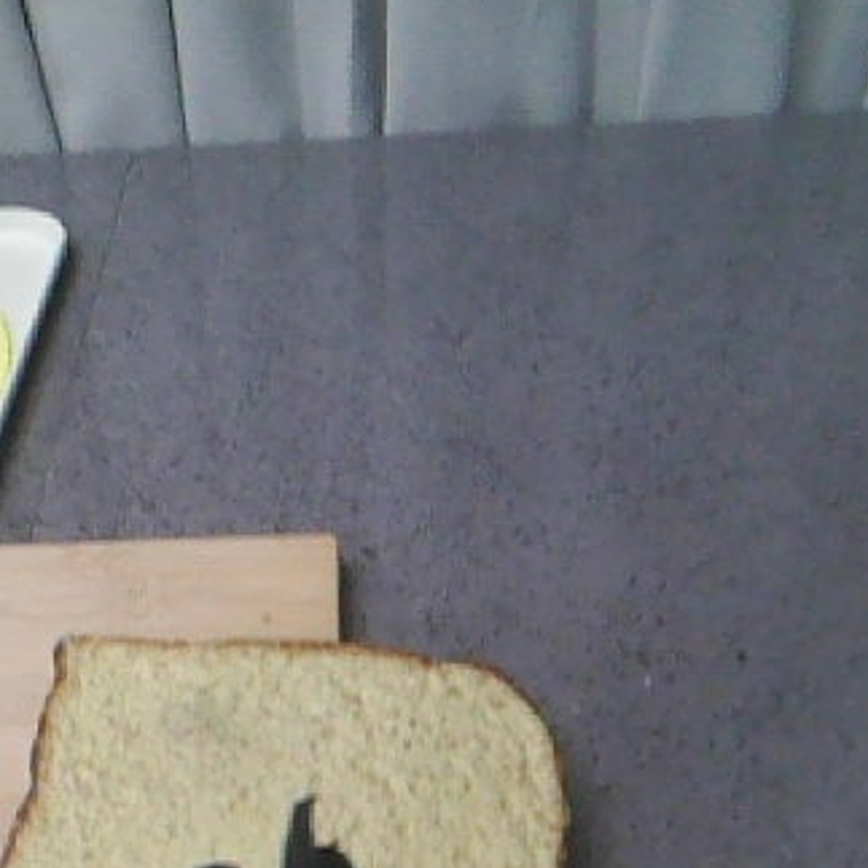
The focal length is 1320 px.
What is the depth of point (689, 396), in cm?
52.0
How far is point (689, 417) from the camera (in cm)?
50.9
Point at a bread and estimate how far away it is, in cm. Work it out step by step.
Location: (178, 753)
Edge pixels: (14, 825), (565, 825)
Apparent size = 565 − 14 = 551 px
Actual size ≈ 14.0 cm
Distance = focal length × actual size ÷ apparent size = 1320 × 14.0 ÷ 551 = 33.5 cm
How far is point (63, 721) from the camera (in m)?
0.367
